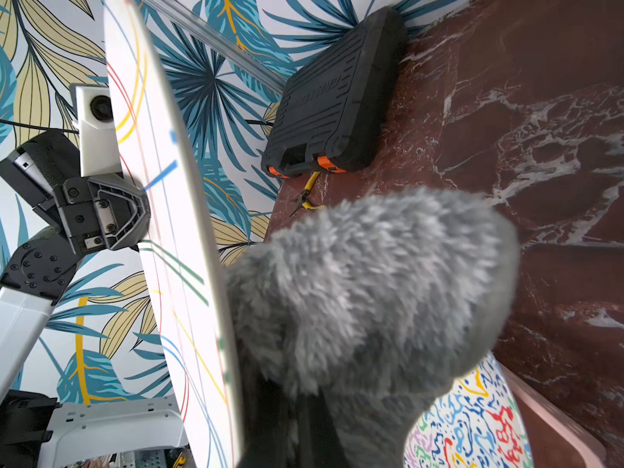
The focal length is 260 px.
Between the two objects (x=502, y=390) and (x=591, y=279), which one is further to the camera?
(x=591, y=279)

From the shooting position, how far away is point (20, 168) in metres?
0.249

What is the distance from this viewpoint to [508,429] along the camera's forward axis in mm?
198

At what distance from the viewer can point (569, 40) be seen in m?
0.311

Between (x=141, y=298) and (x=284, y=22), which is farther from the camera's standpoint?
(x=141, y=298)

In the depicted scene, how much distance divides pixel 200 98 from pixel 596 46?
74.2cm

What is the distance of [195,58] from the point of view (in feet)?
2.235

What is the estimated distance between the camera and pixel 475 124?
1.205 feet

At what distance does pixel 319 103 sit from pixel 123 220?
457mm

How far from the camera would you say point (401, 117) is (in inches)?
18.67

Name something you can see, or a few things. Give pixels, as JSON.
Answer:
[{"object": "fluffy grey cloth", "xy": [367, 291]}]

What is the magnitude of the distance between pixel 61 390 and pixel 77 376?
0.132ft

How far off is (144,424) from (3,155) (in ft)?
1.888

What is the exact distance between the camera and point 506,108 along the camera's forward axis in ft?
1.122

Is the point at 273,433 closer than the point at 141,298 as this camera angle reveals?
Yes

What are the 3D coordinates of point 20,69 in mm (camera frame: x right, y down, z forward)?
(-605, -318, 488)

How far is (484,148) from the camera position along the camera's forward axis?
1.142ft

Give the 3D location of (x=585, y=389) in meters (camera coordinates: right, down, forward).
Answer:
(0.219, 0.117, 0.234)
